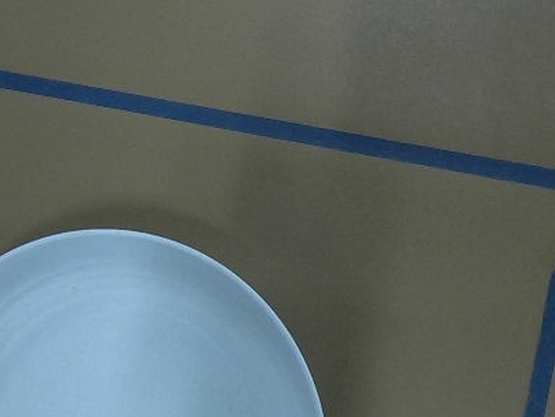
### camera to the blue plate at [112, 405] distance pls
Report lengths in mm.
The blue plate at [112, 405] sits about 338mm away.

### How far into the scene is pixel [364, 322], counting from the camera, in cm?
Depth: 33.1cm.

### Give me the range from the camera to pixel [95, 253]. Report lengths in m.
It's roughly 0.333m from the lens.

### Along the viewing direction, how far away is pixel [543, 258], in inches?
Roughly 12.7in from the viewpoint.

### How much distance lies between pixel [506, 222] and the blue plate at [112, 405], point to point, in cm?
Just about 22.9cm.

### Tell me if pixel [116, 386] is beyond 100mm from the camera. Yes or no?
yes

